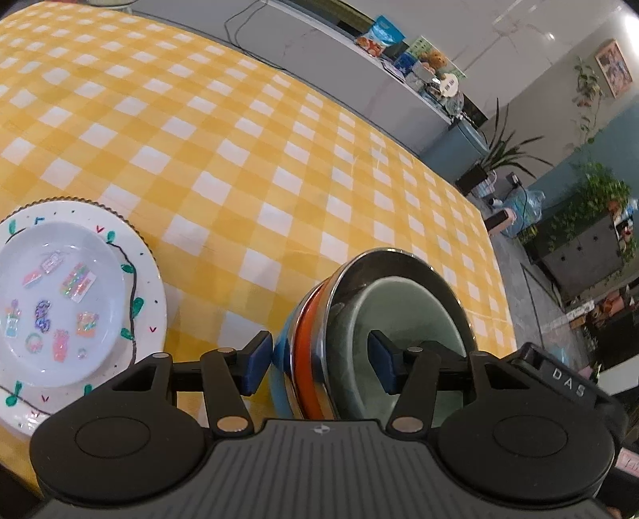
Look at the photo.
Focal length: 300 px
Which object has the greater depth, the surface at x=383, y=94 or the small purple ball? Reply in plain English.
No small purple ball in view, so I can't say.
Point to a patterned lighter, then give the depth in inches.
I can't find the patterned lighter in this picture.
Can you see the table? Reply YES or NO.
YES
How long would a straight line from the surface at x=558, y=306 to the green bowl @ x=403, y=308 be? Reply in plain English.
About 127.3 inches apart.
